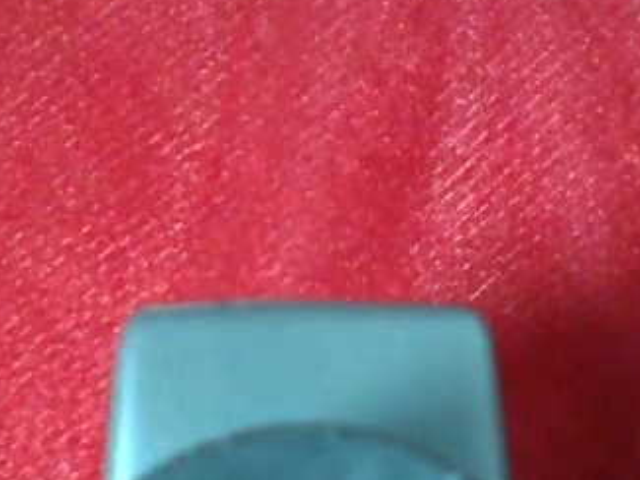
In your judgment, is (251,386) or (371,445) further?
(251,386)

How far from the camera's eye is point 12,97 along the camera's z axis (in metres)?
0.217

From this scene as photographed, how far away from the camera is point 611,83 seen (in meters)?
0.210

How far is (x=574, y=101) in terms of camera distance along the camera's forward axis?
0.210m

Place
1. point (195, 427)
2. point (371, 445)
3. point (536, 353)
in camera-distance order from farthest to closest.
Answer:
point (536, 353), point (195, 427), point (371, 445)

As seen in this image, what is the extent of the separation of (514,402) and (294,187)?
53mm

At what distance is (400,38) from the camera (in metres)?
0.213

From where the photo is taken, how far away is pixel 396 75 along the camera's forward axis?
0.213m

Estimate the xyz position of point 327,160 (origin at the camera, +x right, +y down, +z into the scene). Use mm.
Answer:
(1, -14, 211)

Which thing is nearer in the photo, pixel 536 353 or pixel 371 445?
pixel 371 445

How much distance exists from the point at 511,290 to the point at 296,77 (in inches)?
2.08

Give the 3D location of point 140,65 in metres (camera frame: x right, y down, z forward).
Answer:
(-0.032, -0.031, 0.216)

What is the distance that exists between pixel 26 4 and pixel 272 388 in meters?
0.130

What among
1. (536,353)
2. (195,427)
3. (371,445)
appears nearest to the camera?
(371,445)

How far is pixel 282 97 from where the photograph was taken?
0.700ft

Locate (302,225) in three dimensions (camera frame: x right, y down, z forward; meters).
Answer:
(-0.003, -0.003, 0.210)

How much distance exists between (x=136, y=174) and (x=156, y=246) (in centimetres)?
1.4

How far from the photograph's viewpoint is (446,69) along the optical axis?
0.212 metres

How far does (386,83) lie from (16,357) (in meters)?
0.082

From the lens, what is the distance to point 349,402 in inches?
4.37

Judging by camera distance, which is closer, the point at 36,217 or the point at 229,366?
the point at 229,366

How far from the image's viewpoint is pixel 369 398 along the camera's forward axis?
111 millimetres
